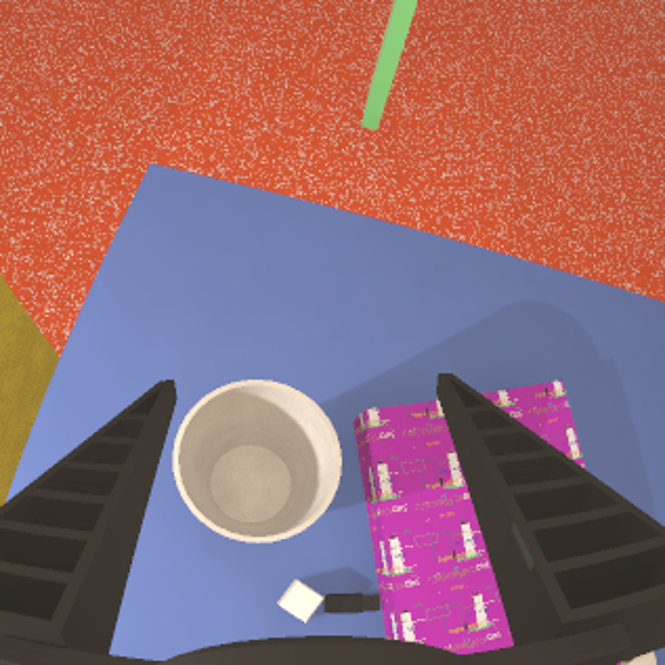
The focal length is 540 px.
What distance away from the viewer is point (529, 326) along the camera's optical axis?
0.46 metres

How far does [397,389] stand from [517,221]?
1.44 metres

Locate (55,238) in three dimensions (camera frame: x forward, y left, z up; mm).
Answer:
(1380, 781, 252)

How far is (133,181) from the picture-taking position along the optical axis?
1499 mm

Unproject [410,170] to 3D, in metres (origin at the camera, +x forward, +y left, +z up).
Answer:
(1.695, -0.256, 0.517)

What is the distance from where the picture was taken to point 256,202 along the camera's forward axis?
0.47 m

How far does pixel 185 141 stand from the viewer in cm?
159.2

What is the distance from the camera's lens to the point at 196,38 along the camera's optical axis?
1808 millimetres

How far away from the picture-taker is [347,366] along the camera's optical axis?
0.42 m

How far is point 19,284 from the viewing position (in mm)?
1305

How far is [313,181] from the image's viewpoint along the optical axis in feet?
5.28
